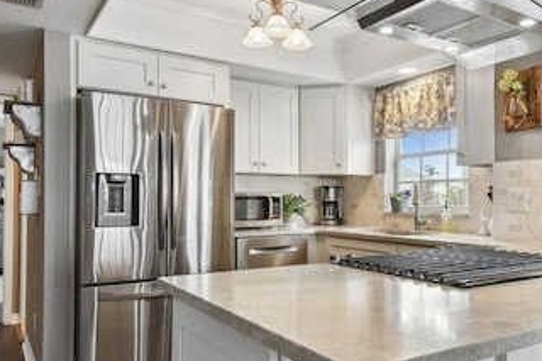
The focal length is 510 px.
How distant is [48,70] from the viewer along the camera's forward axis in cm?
328

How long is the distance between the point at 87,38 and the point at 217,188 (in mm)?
1250

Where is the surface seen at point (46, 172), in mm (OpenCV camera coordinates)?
(-1330, -53, 3317)

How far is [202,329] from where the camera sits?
1.41 metres

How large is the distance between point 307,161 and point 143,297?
198cm

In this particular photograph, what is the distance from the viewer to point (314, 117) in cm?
468

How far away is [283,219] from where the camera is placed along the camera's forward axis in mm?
4817

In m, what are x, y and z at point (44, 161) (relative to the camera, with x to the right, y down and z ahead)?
(-1.36, -0.12, 3.37)

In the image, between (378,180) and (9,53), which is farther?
(378,180)

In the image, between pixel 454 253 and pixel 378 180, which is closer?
pixel 454 253

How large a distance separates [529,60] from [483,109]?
43cm

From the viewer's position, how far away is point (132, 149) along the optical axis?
329cm

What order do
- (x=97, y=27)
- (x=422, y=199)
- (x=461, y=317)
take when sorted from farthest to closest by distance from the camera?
1. (x=422, y=199)
2. (x=97, y=27)
3. (x=461, y=317)

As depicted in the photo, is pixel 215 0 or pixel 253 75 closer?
pixel 215 0

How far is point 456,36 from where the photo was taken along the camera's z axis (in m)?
1.86

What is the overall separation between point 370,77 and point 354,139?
23.1 inches

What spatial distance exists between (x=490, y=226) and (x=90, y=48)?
285 cm

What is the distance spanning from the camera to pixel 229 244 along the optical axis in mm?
3607

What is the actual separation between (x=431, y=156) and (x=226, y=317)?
3.42 m

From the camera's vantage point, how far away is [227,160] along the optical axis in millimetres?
3633

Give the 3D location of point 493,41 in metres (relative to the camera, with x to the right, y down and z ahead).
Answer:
(0.86, -0.54, 1.86)

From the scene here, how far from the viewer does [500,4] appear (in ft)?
5.12

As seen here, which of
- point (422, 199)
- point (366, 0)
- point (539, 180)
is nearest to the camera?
point (366, 0)
